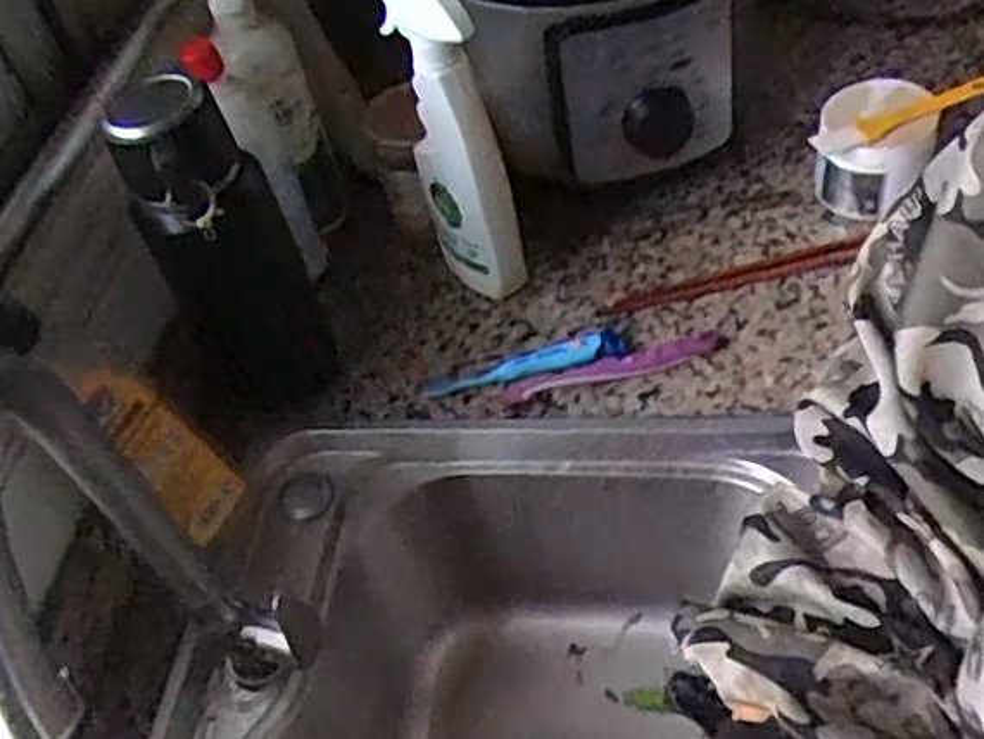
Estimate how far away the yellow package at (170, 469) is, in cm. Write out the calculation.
Endpoints: (85, 374), (223, 526)
Real size ~ 12.2 cm
Size in pixels = sqrt((223 - 85)**2 + (526 - 374)**2) = 205 px
Focal length ~ 970 px
Depth = focal length * real size / size in pixels = 970 * 12.2 / 205 = 57.7 cm
